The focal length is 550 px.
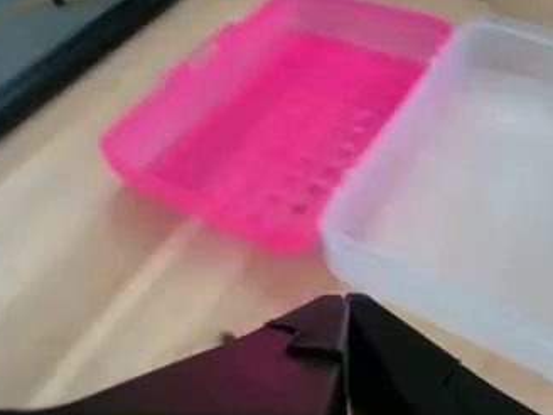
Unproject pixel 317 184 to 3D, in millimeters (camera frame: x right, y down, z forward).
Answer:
(23, -12, 305)

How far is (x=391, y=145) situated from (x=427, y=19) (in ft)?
0.448

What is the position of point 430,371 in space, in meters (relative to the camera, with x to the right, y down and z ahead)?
(0.020, 0.022, 0.071)

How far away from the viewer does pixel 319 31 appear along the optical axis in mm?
412

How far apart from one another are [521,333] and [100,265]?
0.197 metres

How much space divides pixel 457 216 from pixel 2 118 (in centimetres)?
28.6

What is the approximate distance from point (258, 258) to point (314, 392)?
21.1 cm

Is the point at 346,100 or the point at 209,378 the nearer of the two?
the point at 209,378

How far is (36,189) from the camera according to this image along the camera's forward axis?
31.7 centimetres

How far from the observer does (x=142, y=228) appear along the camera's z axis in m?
0.292

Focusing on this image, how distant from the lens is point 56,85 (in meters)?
0.383

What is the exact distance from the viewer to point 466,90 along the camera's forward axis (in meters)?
0.357

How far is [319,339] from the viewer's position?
0.268ft

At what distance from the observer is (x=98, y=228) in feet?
0.961

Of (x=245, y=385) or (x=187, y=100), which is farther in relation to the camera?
(x=187, y=100)

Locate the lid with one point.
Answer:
[273,127]

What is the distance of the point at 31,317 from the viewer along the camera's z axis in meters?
0.256

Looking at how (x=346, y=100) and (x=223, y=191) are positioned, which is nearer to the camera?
(x=223, y=191)
